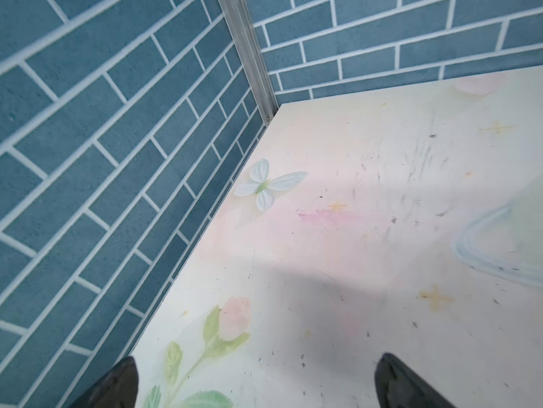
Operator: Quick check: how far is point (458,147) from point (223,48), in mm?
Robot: Approx. 402 mm
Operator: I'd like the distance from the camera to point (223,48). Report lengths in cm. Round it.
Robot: Approx. 45 cm
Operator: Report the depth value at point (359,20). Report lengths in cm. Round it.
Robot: Approx. 37 cm
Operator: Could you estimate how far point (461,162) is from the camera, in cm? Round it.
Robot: Approx. 29 cm
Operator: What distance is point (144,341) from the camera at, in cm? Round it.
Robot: Approx. 27 cm
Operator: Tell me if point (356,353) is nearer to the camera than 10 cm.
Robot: No
